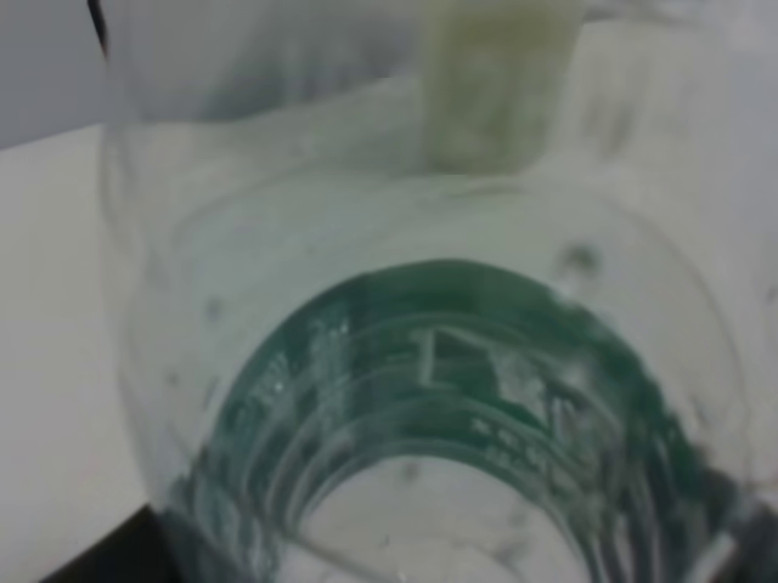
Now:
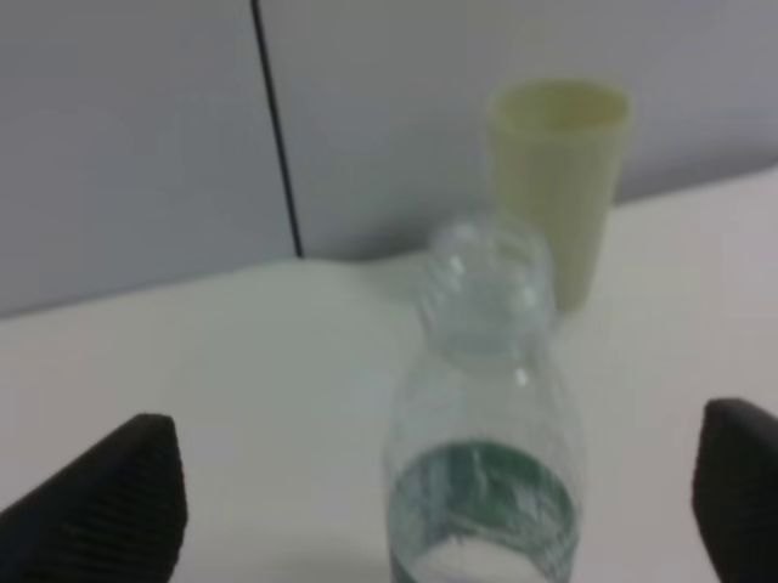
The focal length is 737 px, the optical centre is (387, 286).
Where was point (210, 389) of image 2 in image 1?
[30, 306]
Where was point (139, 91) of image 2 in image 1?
out of view
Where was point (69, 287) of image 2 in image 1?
out of view
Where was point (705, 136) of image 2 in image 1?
out of view
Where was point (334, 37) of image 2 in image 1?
out of view
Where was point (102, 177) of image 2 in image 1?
out of view
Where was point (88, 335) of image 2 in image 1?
out of view
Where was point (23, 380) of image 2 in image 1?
out of view
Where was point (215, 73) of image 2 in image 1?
out of view
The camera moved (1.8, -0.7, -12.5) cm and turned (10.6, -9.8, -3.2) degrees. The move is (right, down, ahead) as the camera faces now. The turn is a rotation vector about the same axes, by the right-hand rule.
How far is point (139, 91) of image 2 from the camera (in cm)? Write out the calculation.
Match in image 1: out of view, so can't triangulate
Depth by eye ≈ 39.9 cm
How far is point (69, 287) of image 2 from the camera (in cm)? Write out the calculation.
Match in image 1: out of view, so can't triangulate
Depth by eye ≈ 43.3 cm
